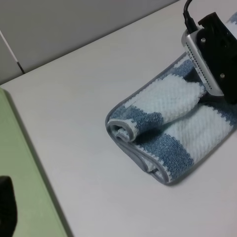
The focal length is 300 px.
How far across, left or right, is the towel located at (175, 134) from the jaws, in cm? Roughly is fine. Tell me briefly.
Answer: Roughly 7cm to the right.
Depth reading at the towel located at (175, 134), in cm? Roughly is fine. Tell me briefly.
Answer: I'd estimate 44cm.
